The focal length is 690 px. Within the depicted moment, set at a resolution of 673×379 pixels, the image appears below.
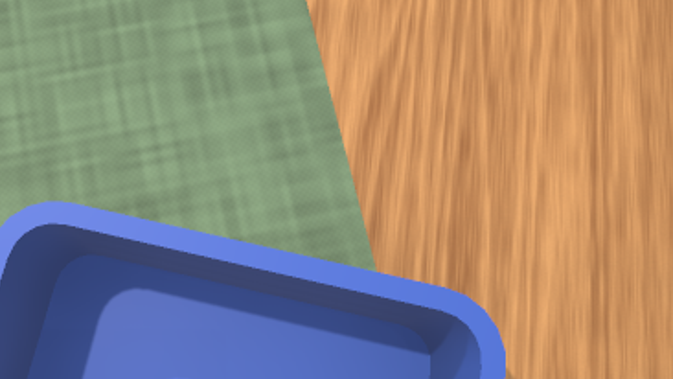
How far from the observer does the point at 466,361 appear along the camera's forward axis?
0.196m

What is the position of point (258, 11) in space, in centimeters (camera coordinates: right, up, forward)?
(-3.0, 6.7, 26.1)

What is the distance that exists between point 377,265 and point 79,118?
0.390 feet

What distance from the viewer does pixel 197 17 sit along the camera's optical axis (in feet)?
0.843

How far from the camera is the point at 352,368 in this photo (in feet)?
0.746

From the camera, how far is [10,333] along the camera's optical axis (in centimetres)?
18.8

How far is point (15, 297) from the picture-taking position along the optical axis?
0.610ft

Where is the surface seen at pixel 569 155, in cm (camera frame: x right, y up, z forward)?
(8.2, 1.2, 26.2)

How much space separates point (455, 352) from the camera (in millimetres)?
206

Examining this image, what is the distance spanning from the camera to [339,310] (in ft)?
0.756

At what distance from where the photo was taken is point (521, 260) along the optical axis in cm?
24.9
